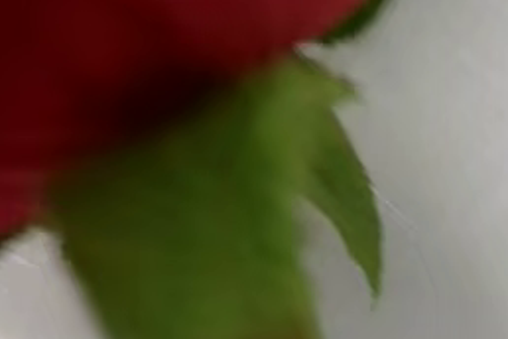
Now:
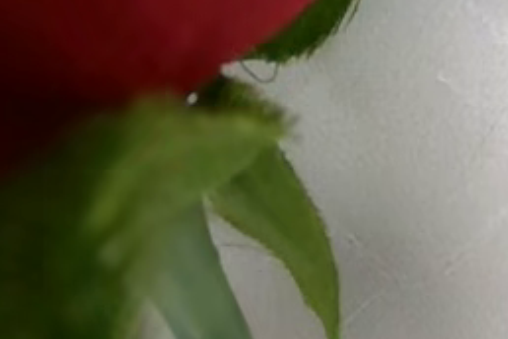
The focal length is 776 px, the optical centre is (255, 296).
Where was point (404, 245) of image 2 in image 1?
[433, 207]
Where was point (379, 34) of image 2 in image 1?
[410, 22]
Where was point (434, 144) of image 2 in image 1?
[459, 118]
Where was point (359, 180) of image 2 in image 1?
[393, 150]
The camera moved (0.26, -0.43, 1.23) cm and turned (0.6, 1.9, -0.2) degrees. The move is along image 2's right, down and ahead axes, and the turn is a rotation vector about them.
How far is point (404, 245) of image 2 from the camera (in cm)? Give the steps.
Same point in image 1: (433, 207)
Lens distortion: small
Without the rotation = (433, 207) rotated by (-0.6, -1.9, 0.2) degrees = (406, 216)
Disparity in y = 216 - 245 = -29 px
Pixels from centre = 216 - 296 = -80 px
Depth = (focal length × move down - pixels from centre × move ahead) / disparity = (776 × (-0.43) - (-80) × 1.23) / (-29) = (-333.68 - (-98.4)) / (-29) = -235.28 / (-29) = 8.1 cm
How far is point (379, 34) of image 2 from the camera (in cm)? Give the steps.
Same point in image 1: (410, 22)
Lens distortion: small
Without the rotation = (410, 22) rotated by (-0.6, -1.9, 0.2) degrees = (384, 33)
Disparity in x = 384 - 379 = 5 px, too small to triangulate
Depth ≈ 7.7 cm
